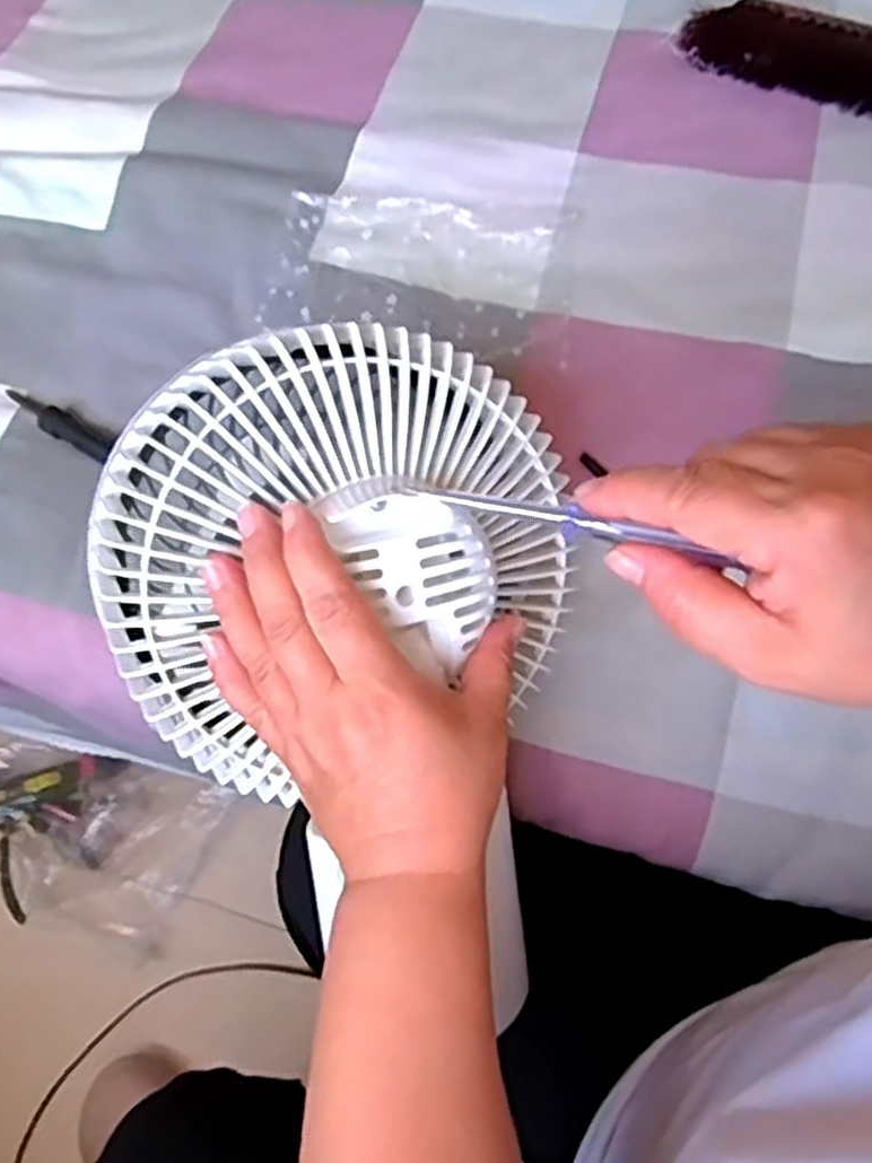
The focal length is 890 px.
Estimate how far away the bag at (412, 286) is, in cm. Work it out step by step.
Opposite edges: (282, 246), (540, 295)
Actual span ≈ 18.4 cm
Apparent span = √((540 - 282)² + (295 - 246)²) = 263 px
Depth = focal length · actual span / apparent span = 890 · 18.4 / 263 = 62.3 cm
